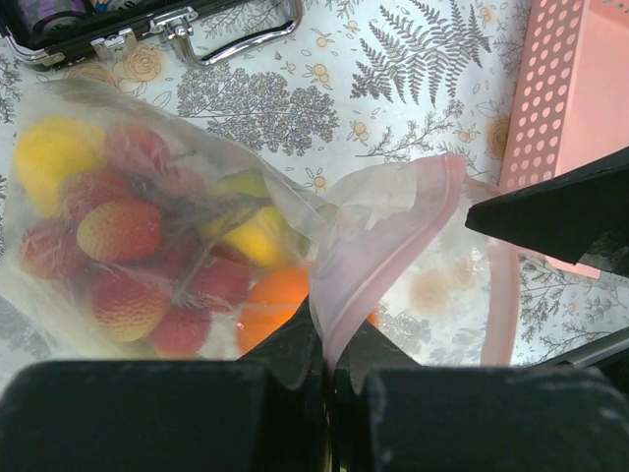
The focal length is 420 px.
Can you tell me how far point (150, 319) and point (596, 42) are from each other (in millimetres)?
502

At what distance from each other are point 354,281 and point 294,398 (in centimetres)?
6.8

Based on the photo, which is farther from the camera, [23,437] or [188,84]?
[188,84]

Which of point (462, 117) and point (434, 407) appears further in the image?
point (462, 117)

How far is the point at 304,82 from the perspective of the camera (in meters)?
0.36

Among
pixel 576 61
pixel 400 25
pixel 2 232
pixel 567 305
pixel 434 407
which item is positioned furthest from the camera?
pixel 567 305

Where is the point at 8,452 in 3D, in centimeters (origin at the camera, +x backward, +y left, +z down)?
(-3.1, 2.2, 1.5)

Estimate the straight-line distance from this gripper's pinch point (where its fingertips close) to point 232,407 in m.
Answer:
0.12

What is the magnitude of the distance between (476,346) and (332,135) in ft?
0.81

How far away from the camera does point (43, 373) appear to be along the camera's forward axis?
0.04 m

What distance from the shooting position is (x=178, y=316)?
9.46 inches

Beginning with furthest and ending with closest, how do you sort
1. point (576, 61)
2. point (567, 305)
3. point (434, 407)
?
point (567, 305)
point (576, 61)
point (434, 407)

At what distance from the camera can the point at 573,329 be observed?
0.43m

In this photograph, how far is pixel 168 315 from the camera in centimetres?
24.0

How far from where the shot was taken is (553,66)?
36.3 cm

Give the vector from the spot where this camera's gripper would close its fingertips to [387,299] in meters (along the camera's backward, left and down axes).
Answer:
(-0.234, -0.061, 0.038)

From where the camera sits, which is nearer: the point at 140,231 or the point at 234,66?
the point at 140,231

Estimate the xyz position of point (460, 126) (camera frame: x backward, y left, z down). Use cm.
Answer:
(-39.7, -14.0, -10.5)

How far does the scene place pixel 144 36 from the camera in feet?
1.03

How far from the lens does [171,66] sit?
1.100 ft

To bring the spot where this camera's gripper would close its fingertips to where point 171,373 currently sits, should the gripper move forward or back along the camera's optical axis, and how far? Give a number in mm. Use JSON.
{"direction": "back", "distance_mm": 115}

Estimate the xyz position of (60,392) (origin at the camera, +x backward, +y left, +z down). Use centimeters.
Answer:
(-3.3, 2.0, 1.2)

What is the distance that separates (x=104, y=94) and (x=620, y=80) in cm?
50.6

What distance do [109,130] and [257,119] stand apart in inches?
4.56

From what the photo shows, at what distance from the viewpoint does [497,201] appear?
18.2 centimetres

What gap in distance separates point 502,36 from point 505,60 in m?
0.02

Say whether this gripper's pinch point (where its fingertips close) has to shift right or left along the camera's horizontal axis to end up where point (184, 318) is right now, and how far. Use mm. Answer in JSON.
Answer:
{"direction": "left", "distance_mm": 79}
